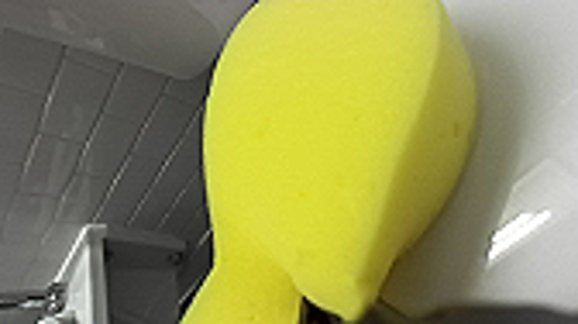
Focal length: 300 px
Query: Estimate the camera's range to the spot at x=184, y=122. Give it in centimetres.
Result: 60.5 centimetres.
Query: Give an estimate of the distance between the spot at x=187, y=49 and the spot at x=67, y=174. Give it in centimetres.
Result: 42.5 centimetres.
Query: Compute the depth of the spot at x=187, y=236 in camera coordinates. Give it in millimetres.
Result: 870 millimetres.
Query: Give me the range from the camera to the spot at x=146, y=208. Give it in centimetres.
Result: 73.2 centimetres.
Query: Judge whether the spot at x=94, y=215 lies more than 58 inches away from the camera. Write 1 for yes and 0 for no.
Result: 0
